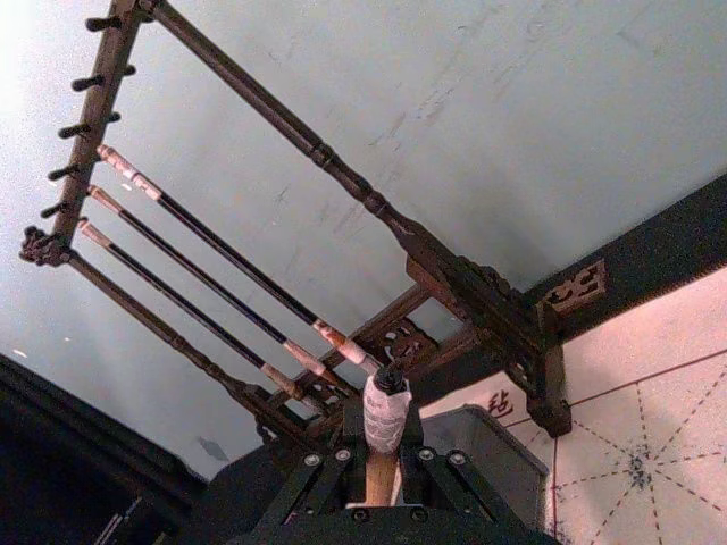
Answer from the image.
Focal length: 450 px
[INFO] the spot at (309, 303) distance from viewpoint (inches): 20.0
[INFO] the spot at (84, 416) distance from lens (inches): 35.7
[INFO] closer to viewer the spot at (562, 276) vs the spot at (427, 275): spot at (427, 275)
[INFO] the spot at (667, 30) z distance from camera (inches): 10.2
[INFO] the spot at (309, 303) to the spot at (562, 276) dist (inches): 10.5
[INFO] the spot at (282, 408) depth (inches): 16.6
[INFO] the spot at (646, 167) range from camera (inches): 12.1
